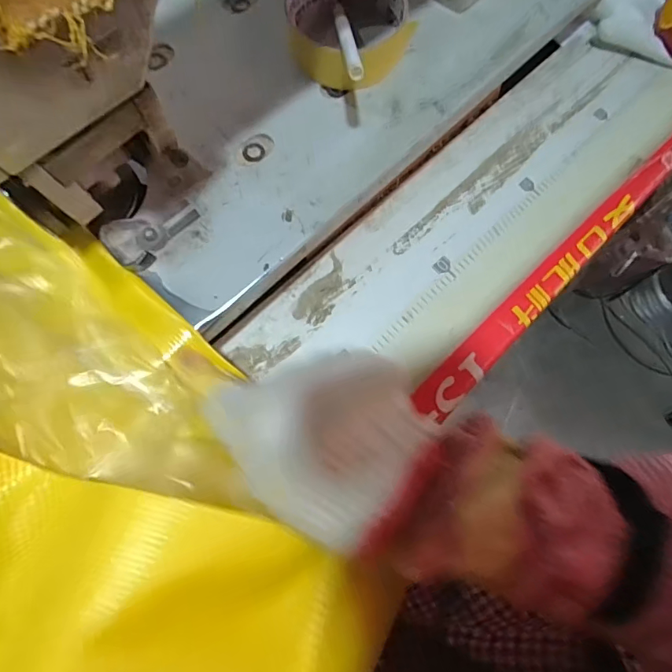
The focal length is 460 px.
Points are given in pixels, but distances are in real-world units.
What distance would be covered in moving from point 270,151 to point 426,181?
12.6 centimetres

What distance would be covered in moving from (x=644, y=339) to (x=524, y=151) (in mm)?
979

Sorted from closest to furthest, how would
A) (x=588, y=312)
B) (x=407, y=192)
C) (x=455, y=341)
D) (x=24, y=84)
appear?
1. (x=24, y=84)
2. (x=455, y=341)
3. (x=407, y=192)
4. (x=588, y=312)

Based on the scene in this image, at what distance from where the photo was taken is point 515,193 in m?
0.346

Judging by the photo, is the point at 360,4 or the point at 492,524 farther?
the point at 360,4

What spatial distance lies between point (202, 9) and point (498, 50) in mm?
214

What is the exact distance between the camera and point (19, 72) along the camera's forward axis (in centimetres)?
16.8

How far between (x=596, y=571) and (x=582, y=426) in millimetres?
998

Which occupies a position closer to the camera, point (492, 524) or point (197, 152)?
point (492, 524)

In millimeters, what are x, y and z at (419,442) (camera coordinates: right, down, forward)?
(39, 49, 212)

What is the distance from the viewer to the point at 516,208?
342mm

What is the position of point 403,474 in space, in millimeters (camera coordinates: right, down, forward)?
(31, 61, 204)

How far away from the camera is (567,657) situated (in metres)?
0.290

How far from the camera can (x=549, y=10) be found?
321 mm

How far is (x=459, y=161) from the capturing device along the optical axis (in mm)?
355

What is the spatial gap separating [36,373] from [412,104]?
10.91 inches

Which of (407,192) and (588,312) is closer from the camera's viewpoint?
(407,192)

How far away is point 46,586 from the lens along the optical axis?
0.216 m

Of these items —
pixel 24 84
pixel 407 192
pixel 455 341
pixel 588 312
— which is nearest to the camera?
pixel 24 84

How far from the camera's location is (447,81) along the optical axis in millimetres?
307

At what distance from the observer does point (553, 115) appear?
0.365 m

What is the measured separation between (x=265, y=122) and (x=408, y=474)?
0.240 meters

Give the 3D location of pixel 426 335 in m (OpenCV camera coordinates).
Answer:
(0.065, -0.001, 0.316)
